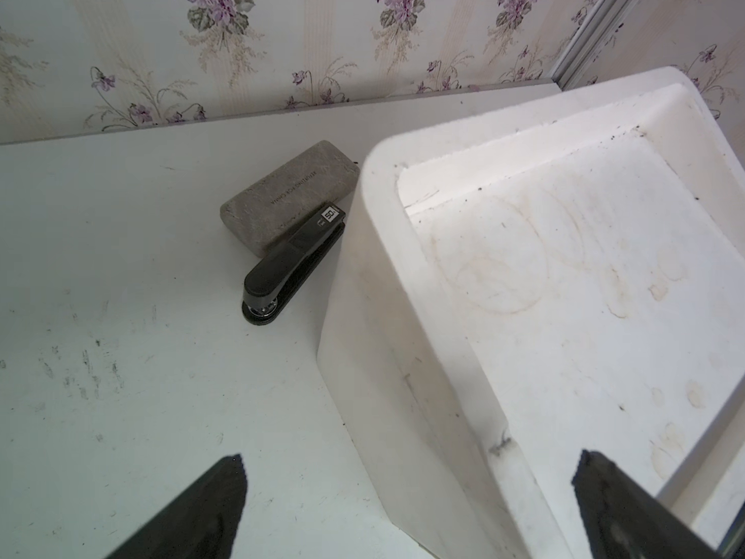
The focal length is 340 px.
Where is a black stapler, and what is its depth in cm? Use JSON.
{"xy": [290, 265], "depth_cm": 33.7}
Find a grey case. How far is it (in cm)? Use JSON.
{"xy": [285, 194], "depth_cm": 38.9}
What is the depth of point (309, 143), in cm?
46.9
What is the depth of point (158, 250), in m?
0.357
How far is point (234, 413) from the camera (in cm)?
32.2
